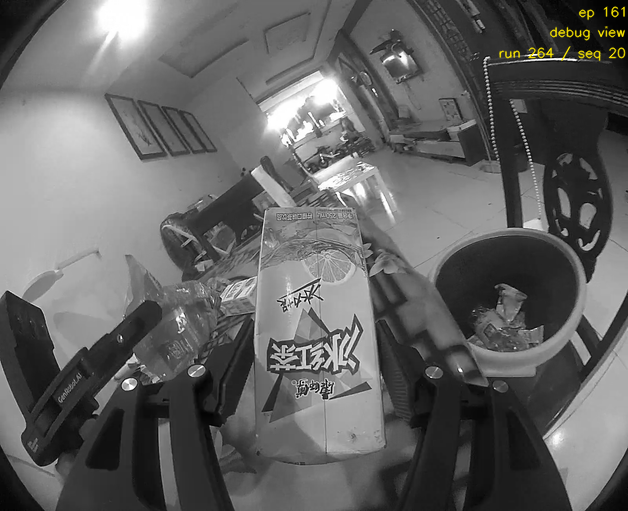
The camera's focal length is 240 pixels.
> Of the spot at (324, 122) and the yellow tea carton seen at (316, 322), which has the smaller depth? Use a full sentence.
Between the spot at (324, 122) and the yellow tea carton seen at (316, 322), the lens is nearest to the yellow tea carton seen at (316, 322).
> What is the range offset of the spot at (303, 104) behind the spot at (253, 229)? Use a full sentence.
The difference in camera distance, the spot at (303, 104) minus the spot at (253, 229), is 12.0 feet.
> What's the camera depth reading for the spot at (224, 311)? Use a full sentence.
The spot at (224, 311) has a depth from the camera of 1.4 feet.
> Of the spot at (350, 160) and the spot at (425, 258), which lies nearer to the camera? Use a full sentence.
Checking the spot at (350, 160) against the spot at (425, 258), the one with less depth is the spot at (425, 258).
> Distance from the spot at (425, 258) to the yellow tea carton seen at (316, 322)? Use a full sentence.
As the crow flies, the yellow tea carton seen at (316, 322) to the spot at (425, 258) is 4.7 feet.
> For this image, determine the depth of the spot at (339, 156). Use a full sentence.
The estimated depth of the spot at (339, 156) from the camera is 15.9 feet.
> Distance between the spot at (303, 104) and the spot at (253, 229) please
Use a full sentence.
The distance of the spot at (303, 104) from the spot at (253, 229) is about 16.5 feet.
